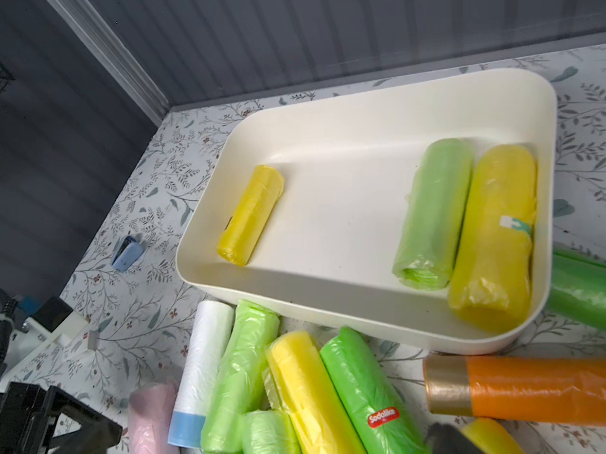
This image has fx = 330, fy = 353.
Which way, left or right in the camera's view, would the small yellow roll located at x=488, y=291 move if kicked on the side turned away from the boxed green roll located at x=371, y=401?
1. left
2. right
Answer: 1
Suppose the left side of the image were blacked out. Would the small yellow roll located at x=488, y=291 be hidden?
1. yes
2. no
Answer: 2
